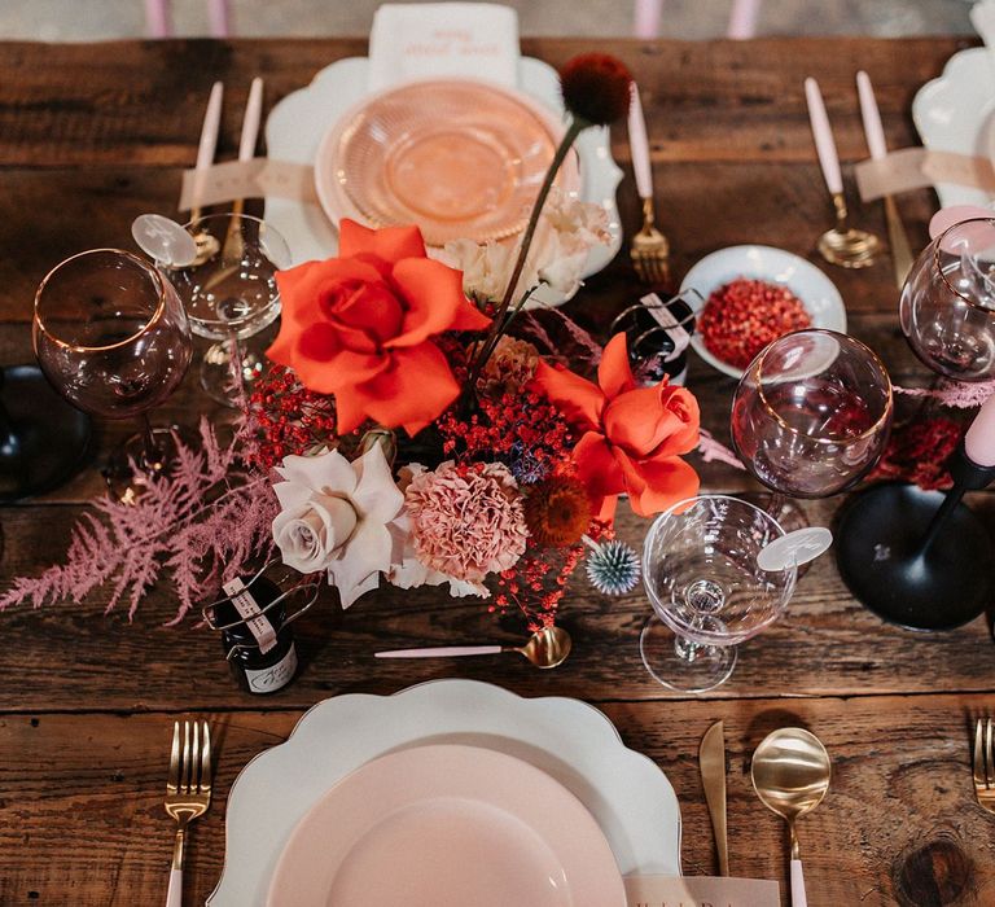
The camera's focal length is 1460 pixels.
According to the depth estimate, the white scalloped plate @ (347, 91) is 133.0 cm from the camera.
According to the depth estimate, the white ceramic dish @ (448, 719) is 105.4 cm from the camera.
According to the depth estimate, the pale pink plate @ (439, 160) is 127.2 cm from the camera.
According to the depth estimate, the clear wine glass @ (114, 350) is 103.2 cm from the camera.
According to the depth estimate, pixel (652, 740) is 107.2 cm from the camera.
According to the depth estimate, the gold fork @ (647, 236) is 127.0 cm from the camera.
